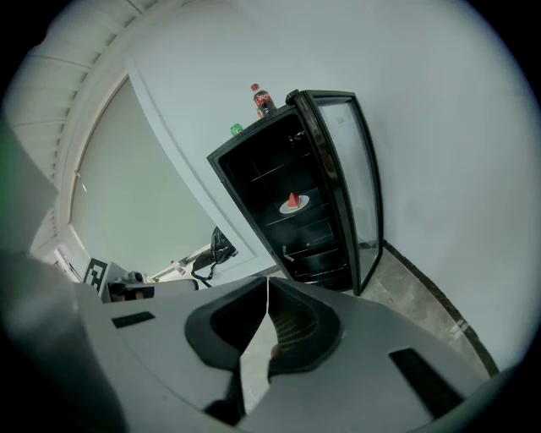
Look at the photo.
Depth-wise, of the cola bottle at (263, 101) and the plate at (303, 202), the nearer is the cola bottle.
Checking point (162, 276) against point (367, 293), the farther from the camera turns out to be point (162, 276).
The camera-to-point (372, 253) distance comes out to 28.9in.
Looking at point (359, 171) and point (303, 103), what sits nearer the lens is point (303, 103).
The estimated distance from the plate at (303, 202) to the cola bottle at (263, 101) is 17.9in.
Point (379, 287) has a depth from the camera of 24.5in.
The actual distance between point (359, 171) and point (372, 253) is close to 23.9in.
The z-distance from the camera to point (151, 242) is 43.2in.
